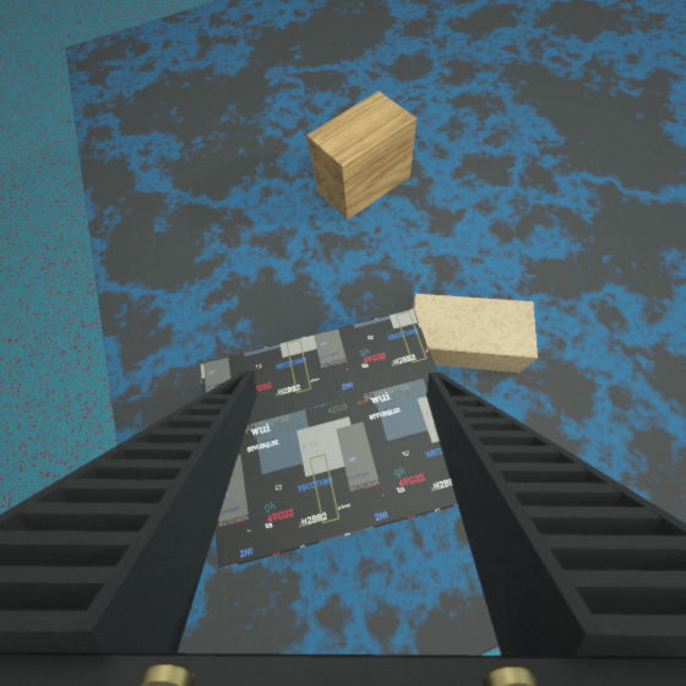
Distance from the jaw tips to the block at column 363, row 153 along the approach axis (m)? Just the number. 0.224
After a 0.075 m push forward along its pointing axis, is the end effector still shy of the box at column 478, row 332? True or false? true
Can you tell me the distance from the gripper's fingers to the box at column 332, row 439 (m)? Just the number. 0.063
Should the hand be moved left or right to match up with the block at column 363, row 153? right
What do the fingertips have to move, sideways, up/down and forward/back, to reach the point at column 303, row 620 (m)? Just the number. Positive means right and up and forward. [-0.024, -0.189, +0.027]
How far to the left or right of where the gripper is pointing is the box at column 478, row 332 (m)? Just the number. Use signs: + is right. +0.094
